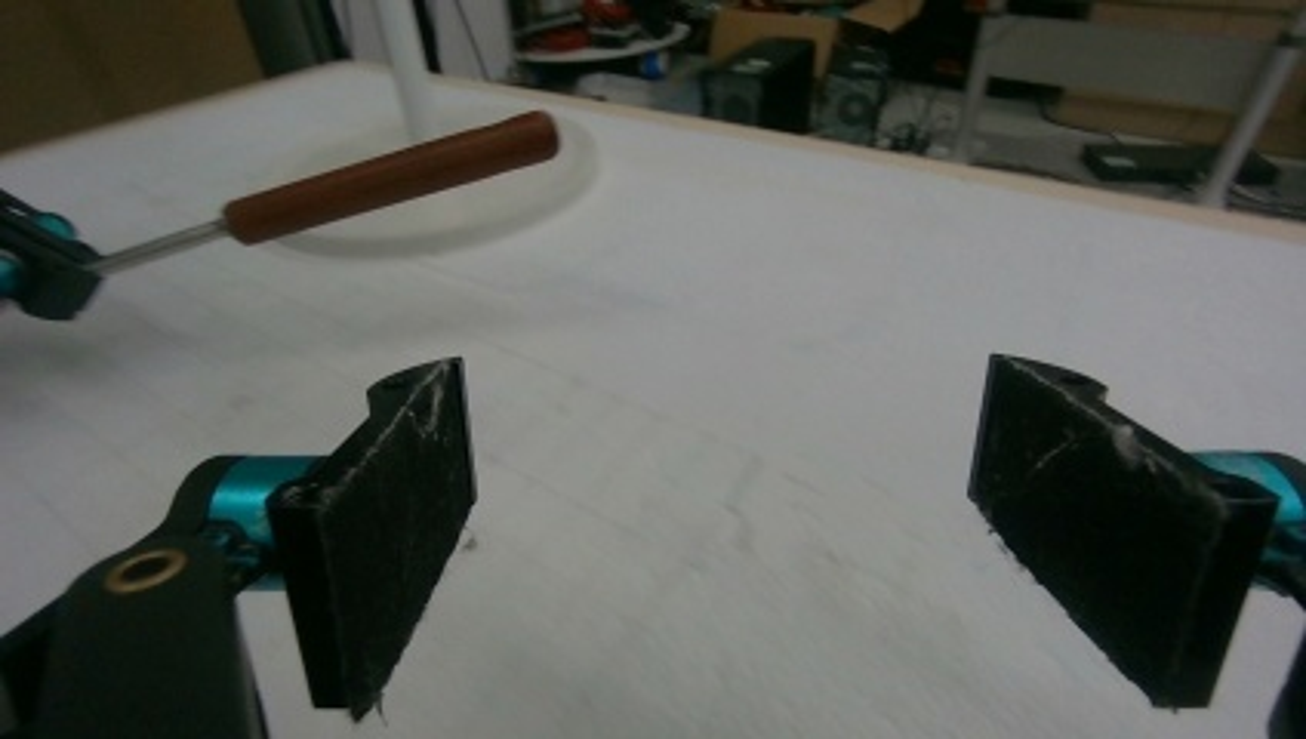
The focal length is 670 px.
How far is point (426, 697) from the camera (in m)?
0.164
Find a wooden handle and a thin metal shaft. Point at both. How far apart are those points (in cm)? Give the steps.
Wooden handle: at (472, 155), depth ≈ 24.2 cm
Thin metal shaft: at (121, 257), depth ≈ 25.2 cm
Difference across the image ≈ 14.1 cm
Depth difference = 25.2 - 24.2 = 1.0 cm
Total distance = sqrt(difference across the image^2 + depth difference^2) = sqrt(14.1^2 + 1.0^2) = 14.1 cm
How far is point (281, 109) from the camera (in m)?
0.559
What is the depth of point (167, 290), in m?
0.328
